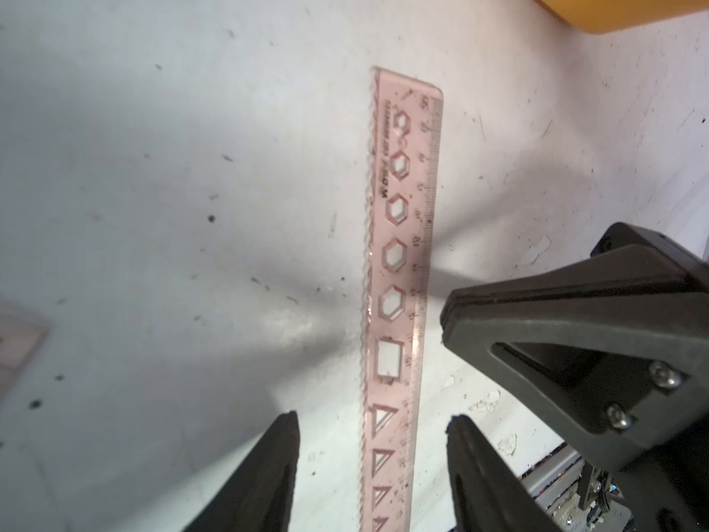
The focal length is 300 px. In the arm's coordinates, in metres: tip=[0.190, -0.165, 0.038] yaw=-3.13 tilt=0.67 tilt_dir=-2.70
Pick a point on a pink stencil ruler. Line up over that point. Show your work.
Pink stencil ruler: at (409, 102)
Going straight down, the gripper lands at: (340, 390)
Gap right in the image ≈ 0.028 m
Gap up in the image ≈ 0.100 m
Image right, in the arm's axes = (cos(yaw), sin(yaw)) = (cos(-3.13), sin(-3.13)) = (-1.000, -0.012)
Image up, in the arm's axes = (-sin(yaw), cos(yaw)) = (0.012, -1.000)
Move = gap right × image right + gap up × image up = 0.028 × (-1.000, -0.012) + 0.100 × (0.012, -1.000) = (-0.027, -0.100) m
Goal = tip + move = (0.190, -0.165) + (-0.027, -0.100) = (0.163, -0.265) m
Length of the move = √((-0.027)² + (-0.100)²) = 0.104 m
Lined up already (within 0.02 m)? 0.104 ≥ 0.02, so no
